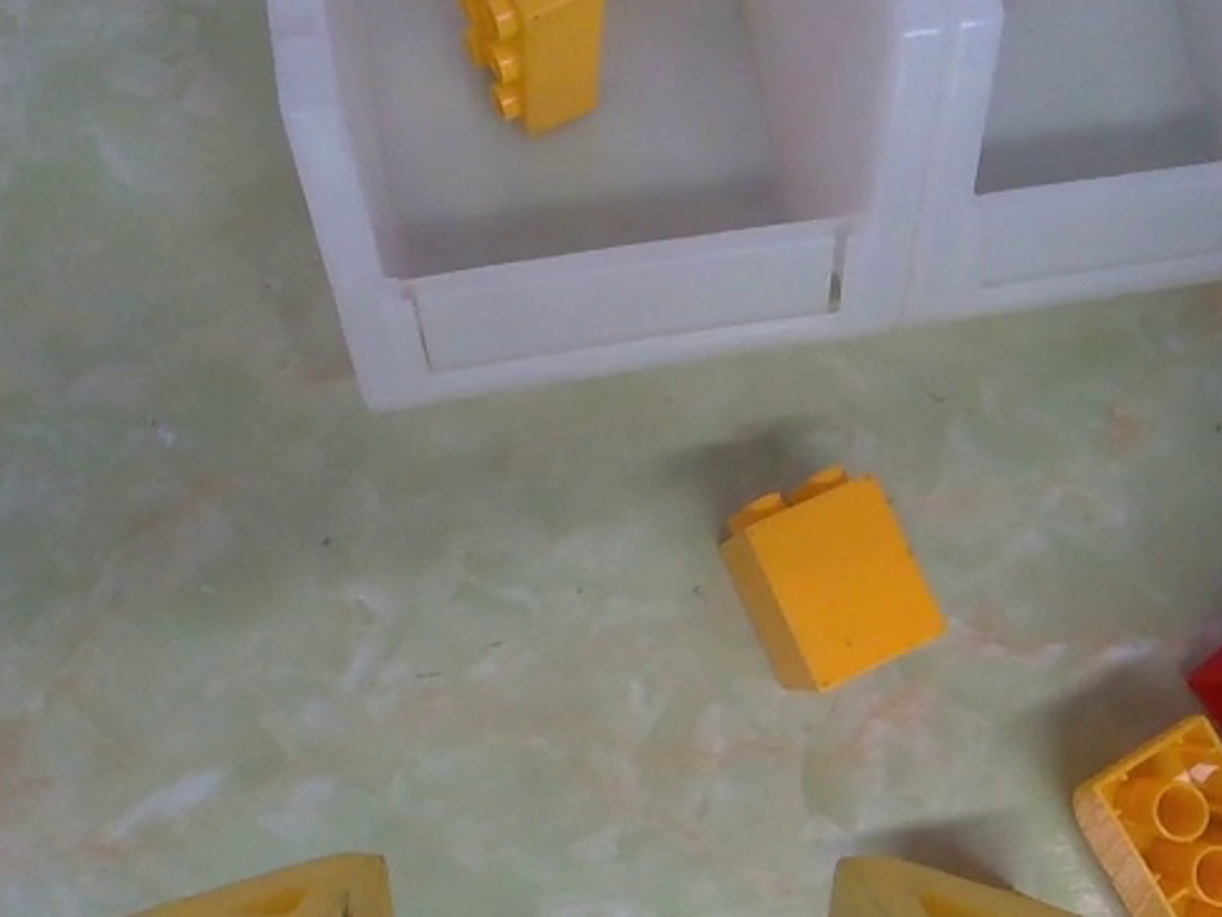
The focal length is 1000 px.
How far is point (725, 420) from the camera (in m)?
0.248
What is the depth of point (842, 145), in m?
0.212
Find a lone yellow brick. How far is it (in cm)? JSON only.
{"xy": [831, 579], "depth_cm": 21.2}
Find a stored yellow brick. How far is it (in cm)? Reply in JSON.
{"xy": [531, 16], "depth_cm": 20.9}
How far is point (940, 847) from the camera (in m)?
0.236
